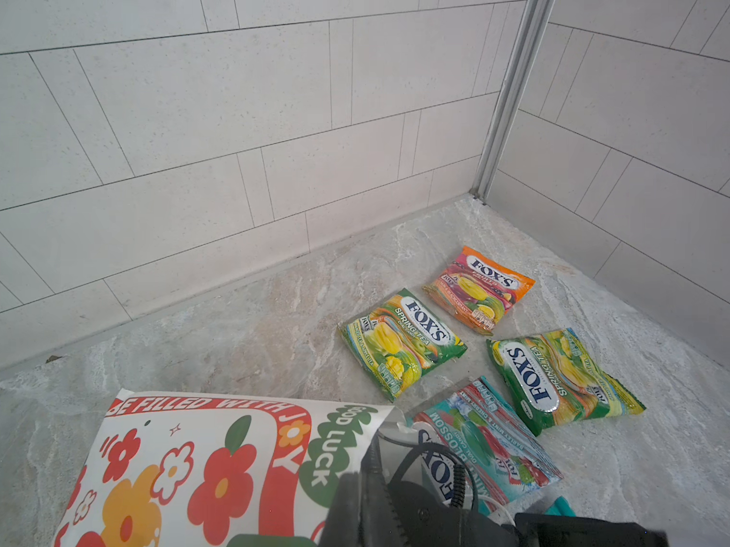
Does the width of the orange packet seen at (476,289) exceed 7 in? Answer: no
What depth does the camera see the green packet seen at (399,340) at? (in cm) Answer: 46.0 cm
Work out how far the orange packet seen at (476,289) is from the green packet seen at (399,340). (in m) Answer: 0.166 m
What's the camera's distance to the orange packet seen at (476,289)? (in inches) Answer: 20.6 in
